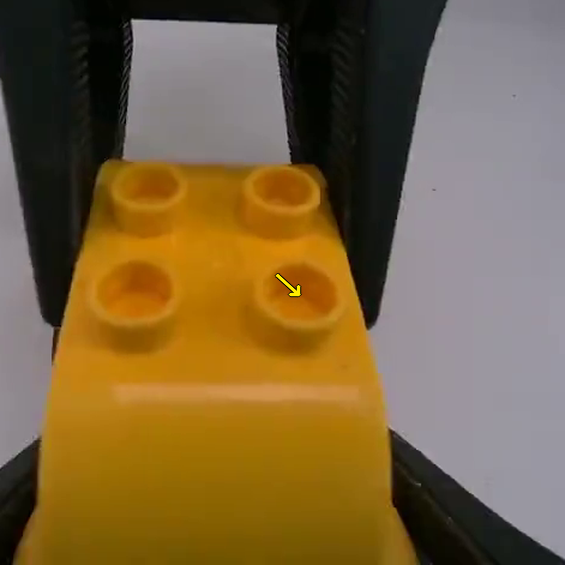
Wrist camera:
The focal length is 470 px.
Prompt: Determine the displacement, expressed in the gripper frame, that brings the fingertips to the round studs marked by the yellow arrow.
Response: The round studs marked by the yellow arrow is 10 millimeters right, 46 millimeters up and 19 millimeters back.

